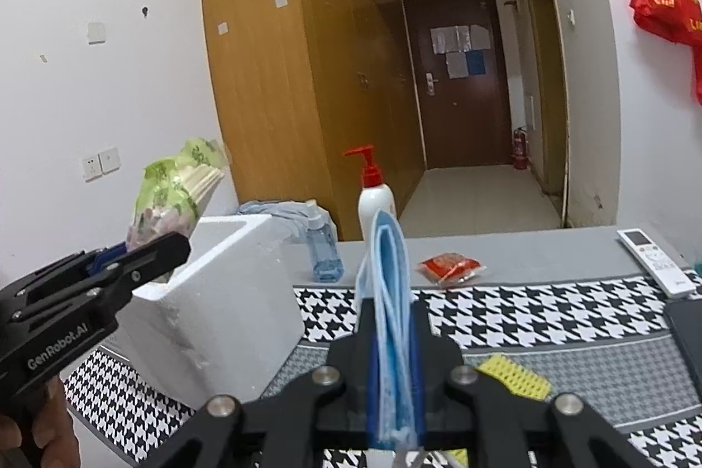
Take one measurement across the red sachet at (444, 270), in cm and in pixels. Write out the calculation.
True size ≈ 8.1 cm
Endpoints: (424, 276), (478, 261)
Apparent size = √((478 - 424)² + (276 - 261)²) = 56 px
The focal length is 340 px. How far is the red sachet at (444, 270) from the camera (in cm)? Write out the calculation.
Depth = focal length · true size / apparent size = 340 · 8.1 / 56 = 49.2 cm
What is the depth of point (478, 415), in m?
0.060
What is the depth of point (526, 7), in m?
2.356
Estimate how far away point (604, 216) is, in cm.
137.3
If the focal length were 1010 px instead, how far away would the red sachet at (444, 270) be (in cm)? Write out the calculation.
Depth = focal length · true size / apparent size = 1010 · 8.1 / 56 = 146.1 cm
